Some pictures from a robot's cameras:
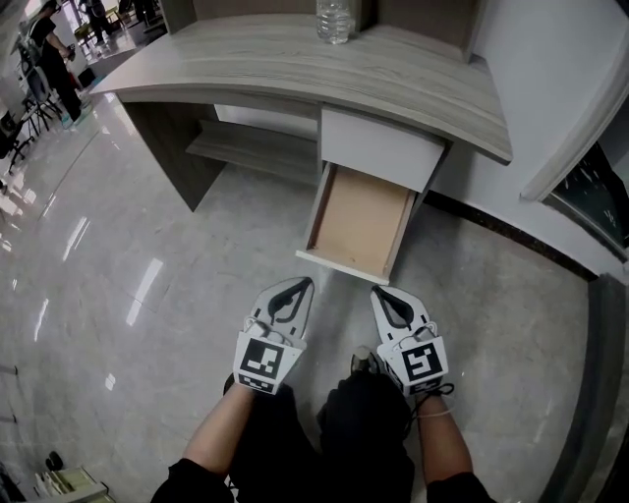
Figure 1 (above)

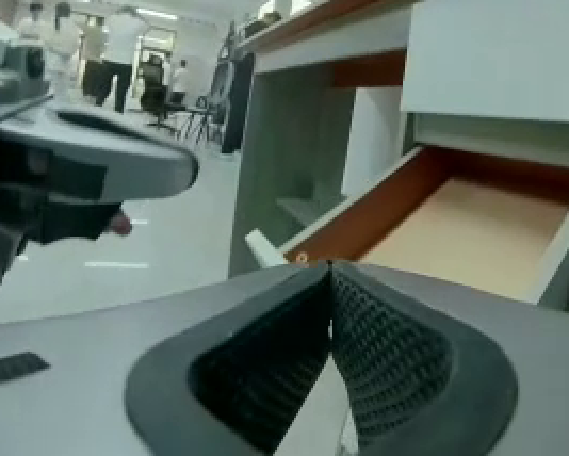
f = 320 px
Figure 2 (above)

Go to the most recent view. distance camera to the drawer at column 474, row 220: 0.29m
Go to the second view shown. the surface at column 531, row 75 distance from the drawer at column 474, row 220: 0.15m
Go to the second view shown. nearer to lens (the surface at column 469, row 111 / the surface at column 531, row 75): The surface at column 531, row 75
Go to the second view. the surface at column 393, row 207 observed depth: 0.33m
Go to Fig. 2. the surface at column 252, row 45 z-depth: 0.75m
